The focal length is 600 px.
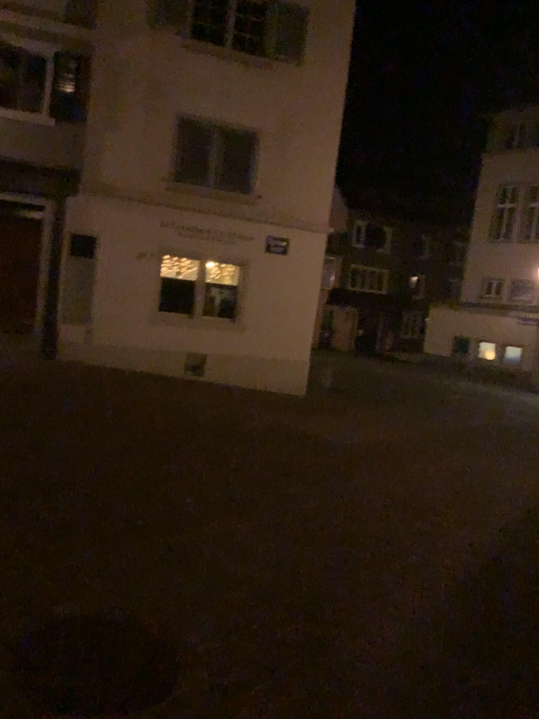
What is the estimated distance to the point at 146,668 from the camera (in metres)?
2.66

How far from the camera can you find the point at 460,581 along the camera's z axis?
437 centimetres

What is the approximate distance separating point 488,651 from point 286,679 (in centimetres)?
134

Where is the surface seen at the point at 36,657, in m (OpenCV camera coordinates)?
(-1.00, 1.32, 2.59)

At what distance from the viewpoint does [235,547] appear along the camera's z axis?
417 centimetres

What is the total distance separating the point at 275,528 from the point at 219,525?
0.46m

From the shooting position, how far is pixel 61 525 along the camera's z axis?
13.0ft

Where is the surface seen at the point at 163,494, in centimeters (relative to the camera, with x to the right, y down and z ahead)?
(-86, 116, 488)

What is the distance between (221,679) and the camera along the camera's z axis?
270cm

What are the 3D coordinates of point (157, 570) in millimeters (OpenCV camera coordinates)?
(-667, 1310, 3600)

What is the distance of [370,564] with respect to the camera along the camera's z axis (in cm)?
436

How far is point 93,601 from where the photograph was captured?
123 inches

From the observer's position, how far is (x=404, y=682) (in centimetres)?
299

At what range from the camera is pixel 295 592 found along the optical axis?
3.69 metres
